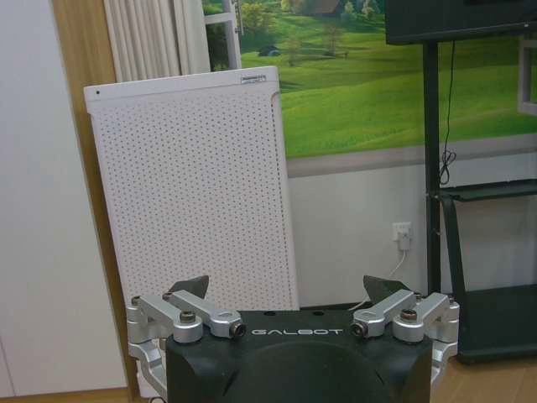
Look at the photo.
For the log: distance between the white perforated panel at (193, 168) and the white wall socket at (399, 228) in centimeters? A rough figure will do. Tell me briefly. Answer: About 102 centimeters apart.
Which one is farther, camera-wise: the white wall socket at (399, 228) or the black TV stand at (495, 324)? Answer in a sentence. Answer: The white wall socket lies farther out.
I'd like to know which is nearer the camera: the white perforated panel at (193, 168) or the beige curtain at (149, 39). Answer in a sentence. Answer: The white perforated panel is nearer.
